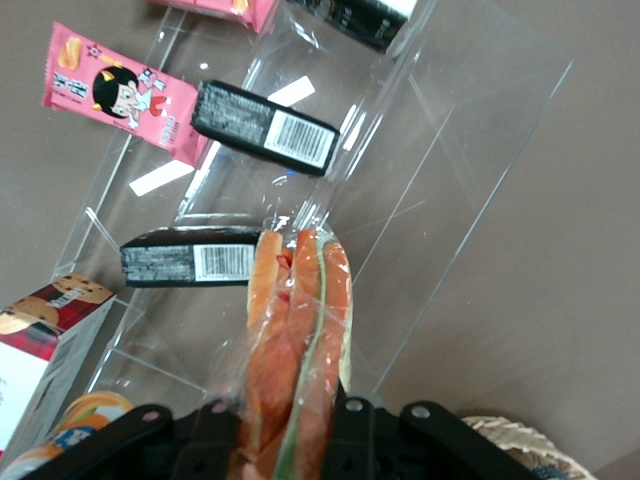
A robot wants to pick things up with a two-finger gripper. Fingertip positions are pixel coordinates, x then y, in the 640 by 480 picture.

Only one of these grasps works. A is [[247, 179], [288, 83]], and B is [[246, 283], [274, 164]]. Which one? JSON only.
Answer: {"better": "A", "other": "finger_hits_object"}

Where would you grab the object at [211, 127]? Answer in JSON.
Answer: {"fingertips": [[257, 177], [286, 90]]}

